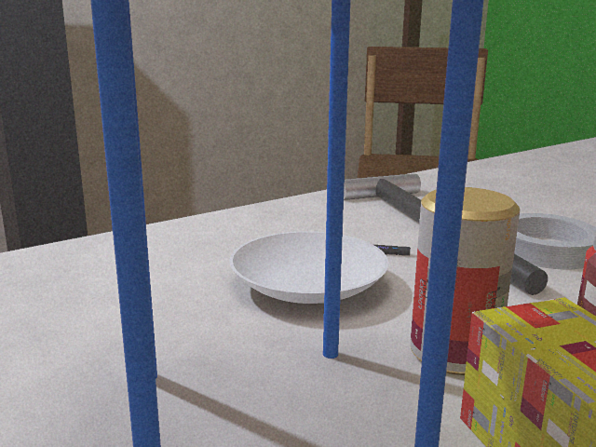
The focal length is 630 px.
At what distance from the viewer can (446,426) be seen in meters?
0.396

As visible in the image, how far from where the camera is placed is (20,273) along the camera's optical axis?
60.8 centimetres

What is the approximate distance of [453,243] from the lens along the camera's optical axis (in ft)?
0.888

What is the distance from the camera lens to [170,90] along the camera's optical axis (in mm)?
2736

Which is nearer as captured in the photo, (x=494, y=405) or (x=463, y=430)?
(x=494, y=405)

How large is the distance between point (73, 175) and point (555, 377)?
1820mm

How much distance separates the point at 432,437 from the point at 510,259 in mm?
168

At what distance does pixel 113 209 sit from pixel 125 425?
0.692 ft

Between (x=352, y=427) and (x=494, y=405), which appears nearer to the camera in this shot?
(x=494, y=405)

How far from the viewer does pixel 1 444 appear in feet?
1.233

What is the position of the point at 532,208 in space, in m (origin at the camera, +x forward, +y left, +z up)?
(0.813, -0.300, 0.020)

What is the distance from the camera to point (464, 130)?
25.4 centimetres

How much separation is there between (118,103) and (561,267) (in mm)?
527

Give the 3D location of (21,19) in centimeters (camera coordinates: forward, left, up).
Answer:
(172.7, 75.2, 55.7)

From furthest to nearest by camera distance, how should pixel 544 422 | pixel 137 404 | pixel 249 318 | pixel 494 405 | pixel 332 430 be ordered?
pixel 249 318 → pixel 332 430 → pixel 494 405 → pixel 544 422 → pixel 137 404

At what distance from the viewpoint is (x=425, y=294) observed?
17.45 inches

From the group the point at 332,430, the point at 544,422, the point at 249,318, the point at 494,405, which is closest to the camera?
the point at 544,422

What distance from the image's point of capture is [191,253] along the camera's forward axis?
2.159 ft

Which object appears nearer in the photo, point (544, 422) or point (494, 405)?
point (544, 422)

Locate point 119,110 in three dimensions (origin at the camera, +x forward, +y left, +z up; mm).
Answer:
(220, 62, 39)

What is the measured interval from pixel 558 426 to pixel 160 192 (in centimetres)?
264.3

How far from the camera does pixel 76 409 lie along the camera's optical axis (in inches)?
16.09

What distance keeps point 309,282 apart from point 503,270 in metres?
0.205
